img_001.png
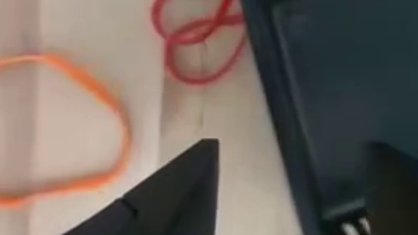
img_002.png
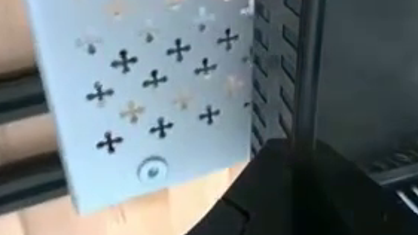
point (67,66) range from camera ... 12.9 centimeters.
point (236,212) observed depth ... 7.1 centimeters.
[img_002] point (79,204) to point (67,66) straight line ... 4.5 centimeters.
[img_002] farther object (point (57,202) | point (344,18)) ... Point (57,202).
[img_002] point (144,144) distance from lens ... 14.9 centimeters.
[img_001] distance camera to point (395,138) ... 18.1 centimeters.
